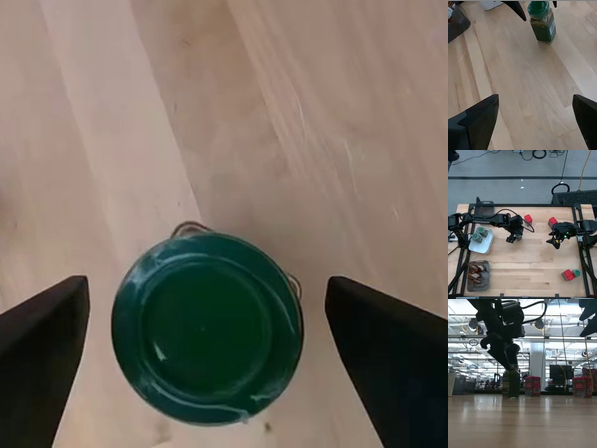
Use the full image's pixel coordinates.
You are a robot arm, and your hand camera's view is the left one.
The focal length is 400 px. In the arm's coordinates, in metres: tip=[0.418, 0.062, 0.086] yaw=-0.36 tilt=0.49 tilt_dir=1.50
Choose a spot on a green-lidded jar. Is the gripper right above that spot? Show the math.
Green-lidded jar: at (207, 329)
Where the gripper would land: (210, 298)
Gap right in the image ≈ 0.000 m
Gap up in the image ≈ -0.006 m
Image right, in the arm's axes = (cos(yaw), sin(yaw)) = (cos(-0.36), sin(-0.36)) = (0.936, -0.352)
Image up, in the arm's axes = (-sin(yaw), cos(yaw)) = (0.352, 0.936)
Move = gap right × image right + gap up × image up = 0.000 × (0.936, -0.352) + (-0.006) × (0.352, 0.936) = (-0.002, -0.006) m
Target = tip + move = (0.418, 0.062) + (-0.002, -0.006) = (0.416, 0.056) m
Distance to move = √((-0.002)² + (-0.006)²) = 0.006 m
Lined up (within 0.02 m)? 0.006 < 0.02, so yes
